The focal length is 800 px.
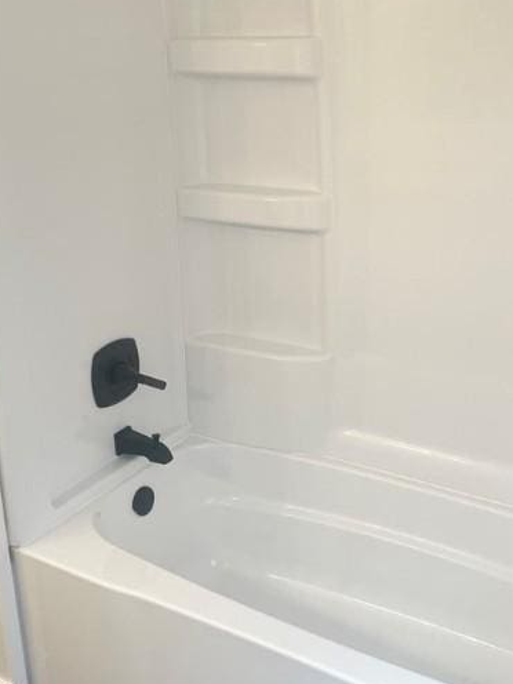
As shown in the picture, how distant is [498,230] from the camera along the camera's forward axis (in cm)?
159

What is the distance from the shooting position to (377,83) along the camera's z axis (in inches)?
63.8

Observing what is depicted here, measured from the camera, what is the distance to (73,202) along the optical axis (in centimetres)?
160

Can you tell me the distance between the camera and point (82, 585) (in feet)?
5.09

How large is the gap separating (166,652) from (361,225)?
0.94 metres

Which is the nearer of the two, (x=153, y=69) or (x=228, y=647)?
(x=228, y=647)

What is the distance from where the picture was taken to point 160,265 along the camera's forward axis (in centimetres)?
187

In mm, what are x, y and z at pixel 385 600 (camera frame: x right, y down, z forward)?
(297, 592, 1851)

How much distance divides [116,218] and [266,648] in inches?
35.7

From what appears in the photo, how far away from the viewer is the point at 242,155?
182cm

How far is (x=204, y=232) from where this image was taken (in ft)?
6.22

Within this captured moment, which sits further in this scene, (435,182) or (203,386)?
(203,386)

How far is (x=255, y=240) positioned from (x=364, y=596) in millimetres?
861

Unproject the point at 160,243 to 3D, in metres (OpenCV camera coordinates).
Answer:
(-0.22, -0.23, 1.85)

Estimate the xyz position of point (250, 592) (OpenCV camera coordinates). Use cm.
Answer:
(-1, 59, 194)

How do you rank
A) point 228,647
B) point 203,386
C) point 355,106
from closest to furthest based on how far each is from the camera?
point 228,647, point 355,106, point 203,386

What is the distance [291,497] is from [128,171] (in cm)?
86

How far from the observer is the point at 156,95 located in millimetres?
1747

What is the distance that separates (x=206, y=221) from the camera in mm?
1875

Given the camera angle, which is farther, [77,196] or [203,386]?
[203,386]

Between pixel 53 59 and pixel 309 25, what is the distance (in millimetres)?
524

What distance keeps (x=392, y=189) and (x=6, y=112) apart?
2.54 feet

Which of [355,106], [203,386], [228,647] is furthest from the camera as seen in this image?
[203,386]
